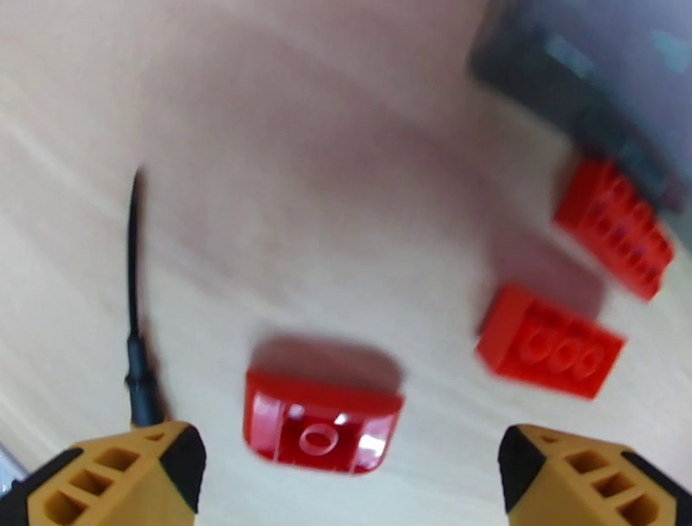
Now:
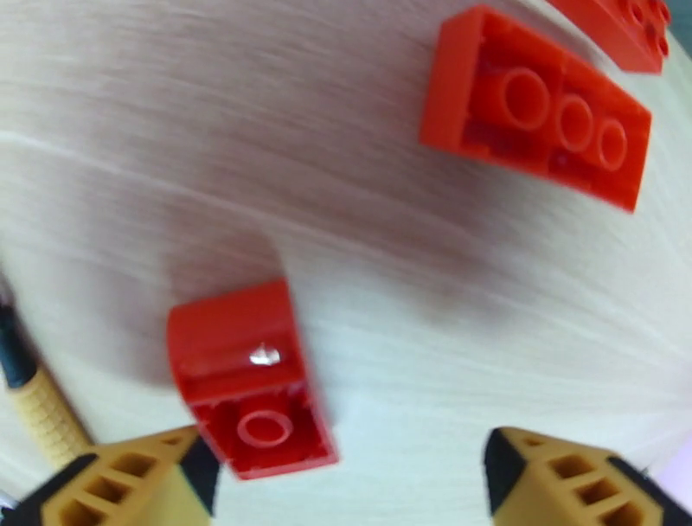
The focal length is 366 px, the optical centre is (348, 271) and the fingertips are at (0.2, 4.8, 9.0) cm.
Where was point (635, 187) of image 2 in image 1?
[598, 386]
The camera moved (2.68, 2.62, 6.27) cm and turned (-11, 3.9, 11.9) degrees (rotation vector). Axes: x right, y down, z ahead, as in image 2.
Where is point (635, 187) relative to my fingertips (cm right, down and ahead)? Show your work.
Same point in image 1: (598, 386)
Lens distortion: too large to triangulate
Estimated depth ≈ 7.4 cm
Right of the camera ≈ 8.0 cm
Down from the camera ≈ -2.3 cm
From the fingertips = (right, down, depth) - fingertips = (8.0, -2.3, 7.4) - (0.2, 4.8, 9.0) = (7.8, -7.1, -1.6) cm
Between the fingers? no
